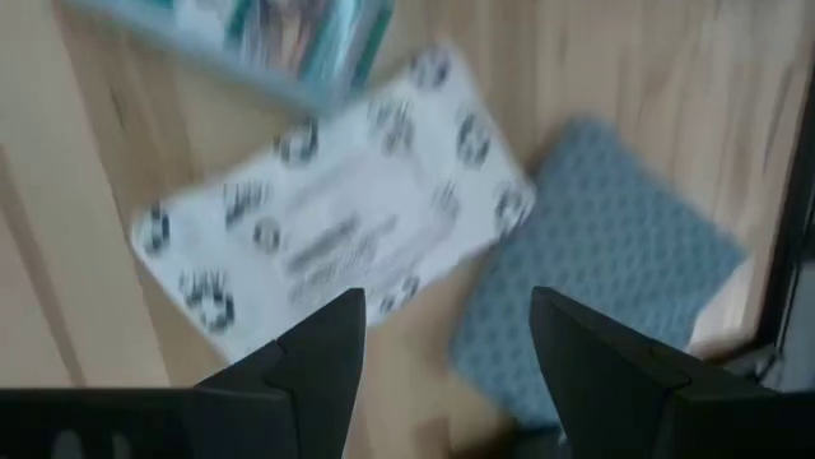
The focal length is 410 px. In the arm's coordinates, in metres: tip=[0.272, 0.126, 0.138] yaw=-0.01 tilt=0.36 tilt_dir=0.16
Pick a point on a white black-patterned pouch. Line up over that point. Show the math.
White black-patterned pouch: pixel (333, 242)
Where the gripper would land: (351, 207)
Gap right in the picture ≈ -0.010 m
Gap up in the picture ≈ -0.017 m
Picture right, in the arm's axes = (cos(yaw), sin(yaw)) = (cos(-0.01), sin(-0.01)) = (1.000, -0.010)
Picture up, in the arm's axes = (-sin(yaw), cos(yaw)) = (0.010, 1.000)
Move = gap right · picture right + gap up · picture up = -0.010 · (1.000, -0.010) + (-0.017) · (0.010, 1.000) = (-0.010, -0.017) m
New position = tip + move = (0.272, 0.126) + (-0.010, -0.017) = (0.262, 0.109) m
Distance to move = √((-0.010)² + (-0.017)²) = 0.01972 m
Lined up already (within 0.02 m)? 0.01972 < 0.02, so yes
